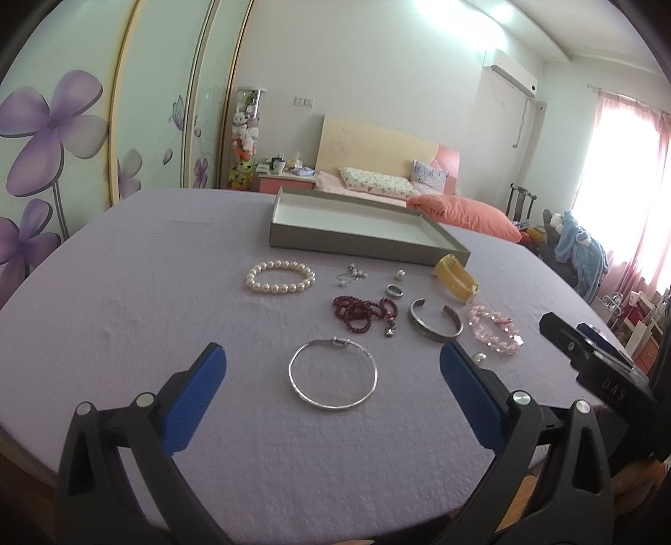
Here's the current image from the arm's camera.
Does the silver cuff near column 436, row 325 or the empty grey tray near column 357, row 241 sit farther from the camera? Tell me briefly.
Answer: The empty grey tray is the more distant one.
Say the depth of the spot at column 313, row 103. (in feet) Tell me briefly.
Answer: About 6.4 ft from the camera.
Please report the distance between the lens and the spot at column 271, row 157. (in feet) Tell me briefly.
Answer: About 7.1 ft.
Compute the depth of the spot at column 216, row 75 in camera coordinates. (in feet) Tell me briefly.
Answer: I'd estimate 4.4 ft.
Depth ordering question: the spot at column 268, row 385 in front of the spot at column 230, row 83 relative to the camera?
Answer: Yes
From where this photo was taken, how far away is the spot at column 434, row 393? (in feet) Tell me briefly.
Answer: I'd say 0.6 ft.
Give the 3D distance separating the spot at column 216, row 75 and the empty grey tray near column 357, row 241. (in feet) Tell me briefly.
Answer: ~6.4 ft
